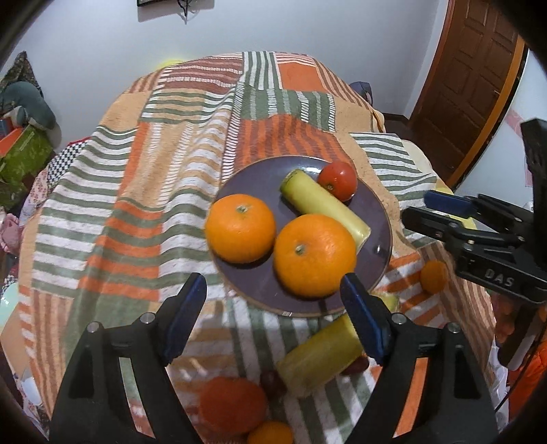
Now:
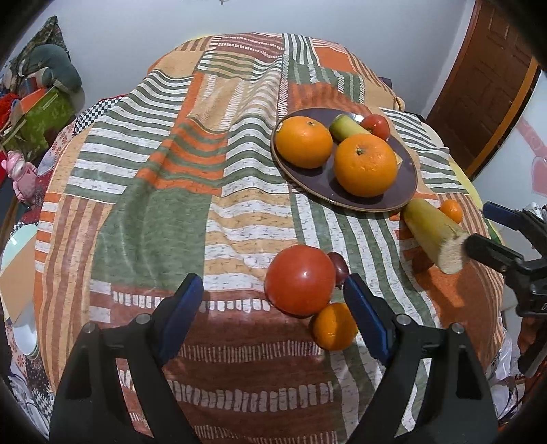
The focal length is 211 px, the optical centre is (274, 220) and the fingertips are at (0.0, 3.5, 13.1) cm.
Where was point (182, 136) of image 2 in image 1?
[116, 227]
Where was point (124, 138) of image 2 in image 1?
[70, 226]
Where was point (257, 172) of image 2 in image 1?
[187, 276]
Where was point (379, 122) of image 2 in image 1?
[342, 173]
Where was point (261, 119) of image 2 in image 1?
[196, 192]
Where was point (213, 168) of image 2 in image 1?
[150, 263]
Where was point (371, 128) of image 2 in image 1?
[331, 184]
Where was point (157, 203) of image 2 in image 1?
[102, 313]
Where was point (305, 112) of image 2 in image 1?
[251, 172]
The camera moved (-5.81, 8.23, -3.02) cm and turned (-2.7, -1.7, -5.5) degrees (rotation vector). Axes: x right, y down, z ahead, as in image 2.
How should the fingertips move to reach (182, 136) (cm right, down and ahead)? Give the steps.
Same point in image 1: (116, 227)
Lens distortion: too large to triangulate
Estimated depth ≈ 22.0 cm
Right of the camera ≈ -10.9 cm
Down from the camera ≈ -10.0 cm
From the fingertips = (right, down, depth) − fingertips = (-10.9, -10.0, 22.0) − (0.0, 3.5, 13.1) = (-10.9, -13.5, 8.9) cm
If I closed now, would that point be between the fingertips? no
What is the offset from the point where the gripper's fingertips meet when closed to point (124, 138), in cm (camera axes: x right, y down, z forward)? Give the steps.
Same point in image 1: (70, 226)
Lens distortion: too large to triangulate
Estimated depth ≈ 21.1 cm
Right of the camera ≈ -19.8 cm
Down from the camera ≈ -10.8 cm
From the fingertips = (right, down, depth) − fingertips = (-19.8, -10.8, 21.1) − (0.0, 3.5, 13.1) = (-19.8, -14.3, 8.0) cm
If I closed now, would that point be between the fingertips? no
